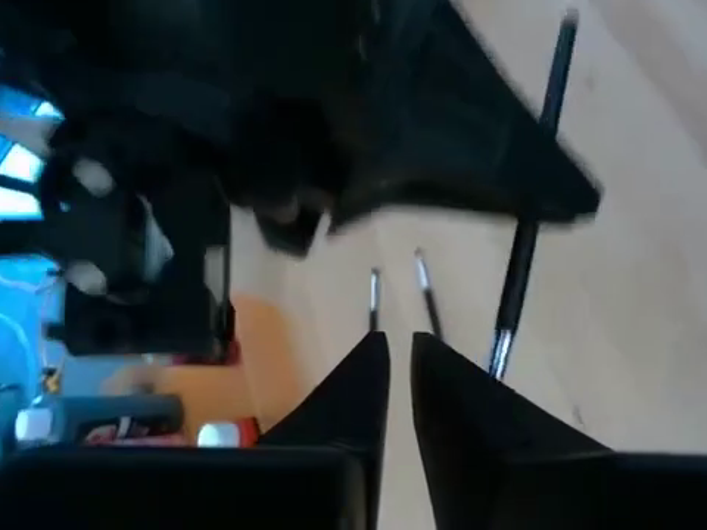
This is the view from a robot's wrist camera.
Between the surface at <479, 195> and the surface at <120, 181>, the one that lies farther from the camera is the surface at <479, 195>.
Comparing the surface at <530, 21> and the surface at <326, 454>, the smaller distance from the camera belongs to the surface at <326, 454>.
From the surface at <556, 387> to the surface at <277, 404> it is 23.3 cm.
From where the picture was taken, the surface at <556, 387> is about 32.3 cm away.
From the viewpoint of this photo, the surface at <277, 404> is 42.4 cm away.
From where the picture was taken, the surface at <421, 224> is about 41.1 cm away.
